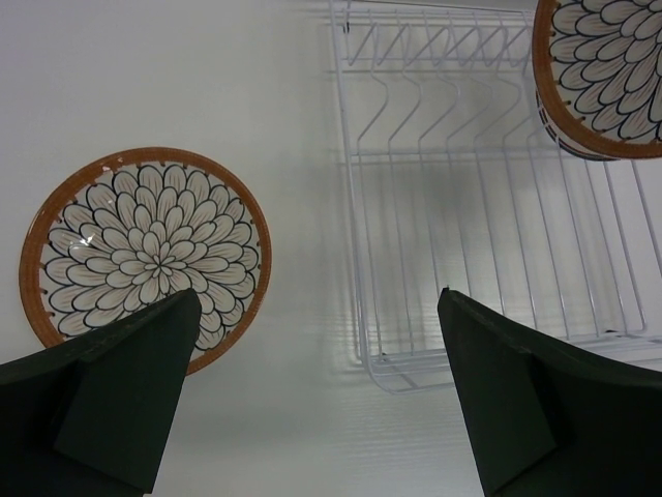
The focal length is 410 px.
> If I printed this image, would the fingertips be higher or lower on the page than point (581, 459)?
Higher.
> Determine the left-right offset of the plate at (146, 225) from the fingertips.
Left: 16.5 centimeters.
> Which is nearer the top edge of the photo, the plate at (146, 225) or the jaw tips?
The plate at (146, 225).
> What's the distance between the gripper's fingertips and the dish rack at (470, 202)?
31.4 centimeters.
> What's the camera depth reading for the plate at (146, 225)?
37.1 centimeters.
